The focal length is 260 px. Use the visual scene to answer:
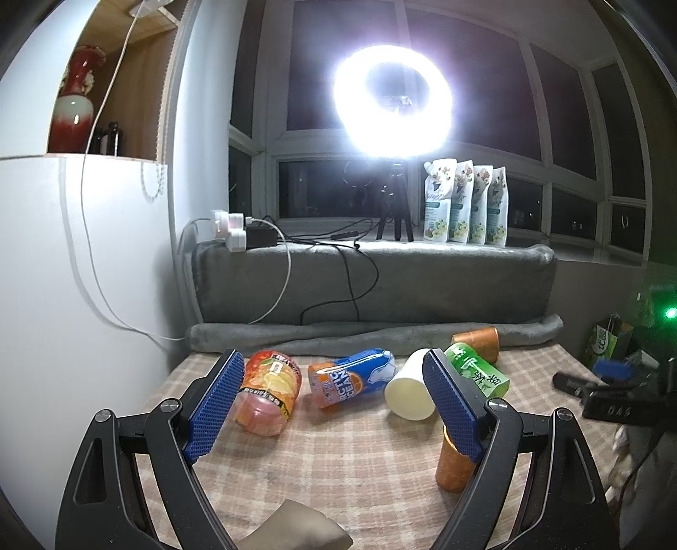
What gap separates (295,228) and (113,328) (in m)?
0.965

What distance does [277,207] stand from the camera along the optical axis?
120.3cm

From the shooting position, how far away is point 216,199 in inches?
25.98

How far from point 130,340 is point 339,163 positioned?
1115 millimetres

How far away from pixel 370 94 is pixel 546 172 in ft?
4.376

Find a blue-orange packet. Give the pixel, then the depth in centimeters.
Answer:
(353, 381), 33.7 centimeters

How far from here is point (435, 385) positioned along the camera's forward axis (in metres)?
0.095

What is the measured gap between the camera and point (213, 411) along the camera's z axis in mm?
78

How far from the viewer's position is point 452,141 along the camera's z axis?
1057mm

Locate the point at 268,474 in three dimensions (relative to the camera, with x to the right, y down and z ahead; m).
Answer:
(-0.073, 0.215, 0.224)

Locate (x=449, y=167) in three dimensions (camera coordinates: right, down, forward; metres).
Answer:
(0.291, -0.287, 0.565)

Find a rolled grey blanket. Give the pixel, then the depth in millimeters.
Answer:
(381,334), 465 millimeters

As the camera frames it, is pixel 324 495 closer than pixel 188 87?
Yes

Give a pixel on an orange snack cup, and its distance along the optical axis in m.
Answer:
(269, 396), 0.267 m

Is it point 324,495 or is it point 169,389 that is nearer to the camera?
point 324,495

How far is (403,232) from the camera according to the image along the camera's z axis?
0.559 metres

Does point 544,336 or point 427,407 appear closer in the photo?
point 427,407

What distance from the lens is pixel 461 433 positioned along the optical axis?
0.069 metres

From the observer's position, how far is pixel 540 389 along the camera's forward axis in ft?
1.028

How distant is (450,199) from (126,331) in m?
0.758
